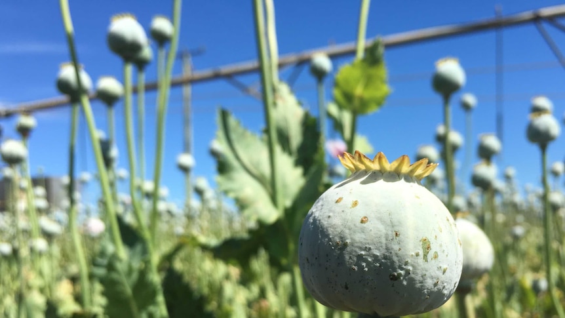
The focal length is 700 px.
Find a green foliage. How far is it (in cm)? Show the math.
Pixel: (362, 82)
Opposite edges: (349, 110), (381, 42)
Apparent size = √((381 − 349)² + (110 − 42)²) = 75 px
Physical size ≈ 6.7 cm
Depth = focal length × physical size ÷ apparent size = 700 × 6.7 ÷ 75 = 62.5 cm
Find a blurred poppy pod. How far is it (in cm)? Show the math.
Pixel: (126, 36)
Opposite edges: (120, 14), (132, 58)
Apparent size = √((132 − 120)² + (58 − 14)²) = 46 px
Physical size ≈ 4.4 cm
Depth = focal length × physical size ÷ apparent size = 700 × 4.4 ÷ 46 = 67.0 cm
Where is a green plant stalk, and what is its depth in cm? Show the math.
Pixel: (73, 214)
Opposite edges: (71, 104), (87, 311)
Apparent size = √((87 − 71)² + (311 − 104)²) = 208 px
Physical size ≈ 21.2 cm
Depth = focal length × physical size ÷ apparent size = 700 × 21.2 ÷ 208 = 71.3 cm
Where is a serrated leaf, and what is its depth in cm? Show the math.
Pixel: (252, 171)
Opposite edges: (218, 115), (280, 216)
Apparent size = √((280 − 218)² + (216 − 115)²) = 119 px
Physical size ≈ 10.7 cm
Depth = focal length × physical size ÷ apparent size = 700 × 10.7 ÷ 119 = 62.9 cm
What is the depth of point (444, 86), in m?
0.70
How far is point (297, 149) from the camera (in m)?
0.67
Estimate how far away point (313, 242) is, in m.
0.35
